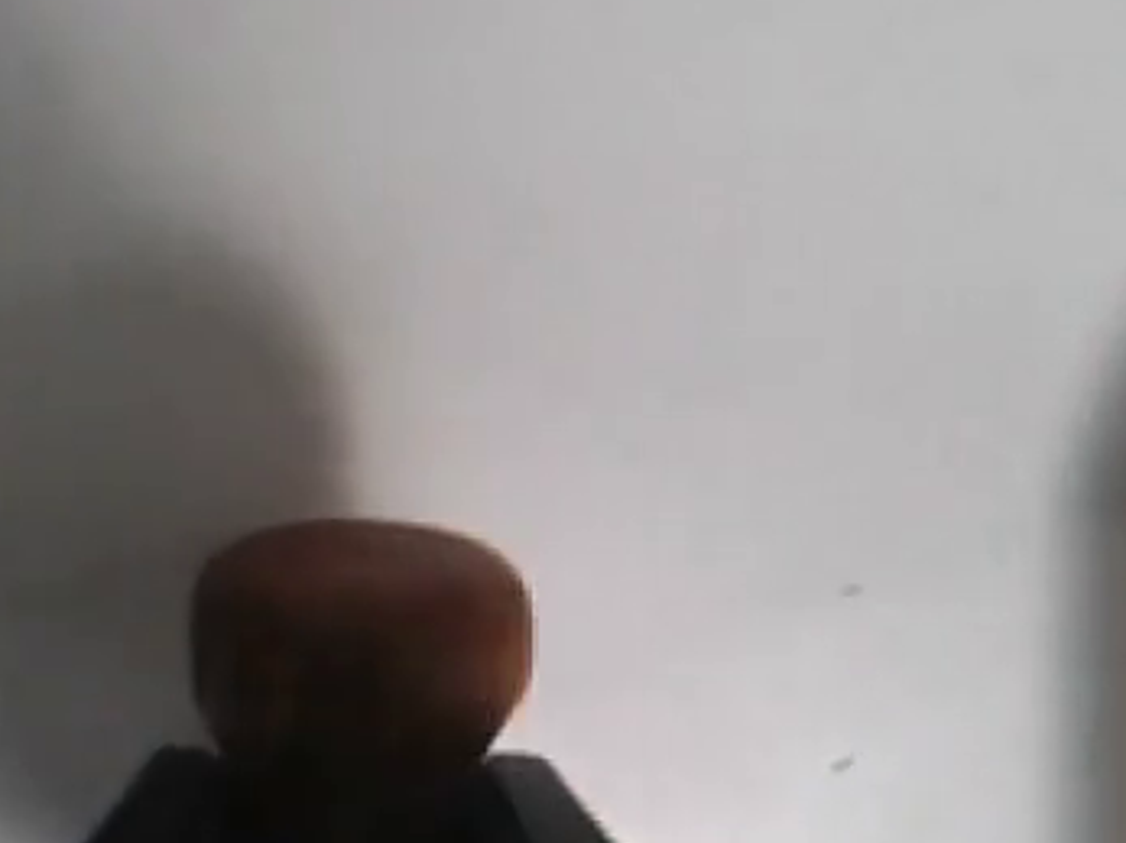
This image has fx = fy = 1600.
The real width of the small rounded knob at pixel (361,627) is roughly 24mm.
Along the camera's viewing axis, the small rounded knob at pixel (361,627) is 106mm out.
